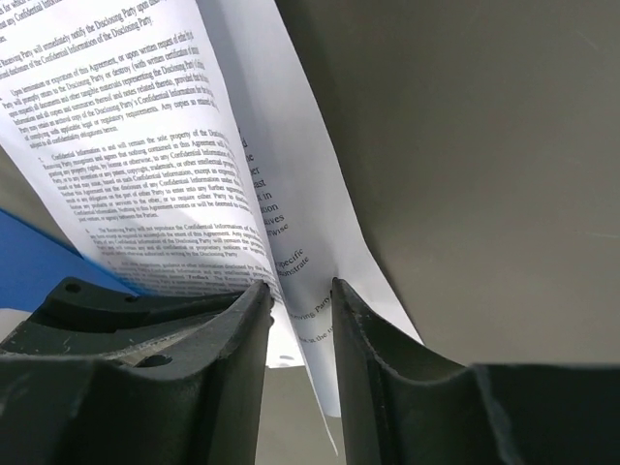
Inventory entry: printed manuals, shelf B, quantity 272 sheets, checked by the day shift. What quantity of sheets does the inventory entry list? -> The entry lists 272 sheets.
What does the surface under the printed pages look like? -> A plain, smooth grey-brown surface
What depth would a depth sensor at the camera report for the spot located at 146,145 in centimetres? -> 18.0cm.
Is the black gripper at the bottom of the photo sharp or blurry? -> Somewhat blurry
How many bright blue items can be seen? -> There is one bright blue item in view.
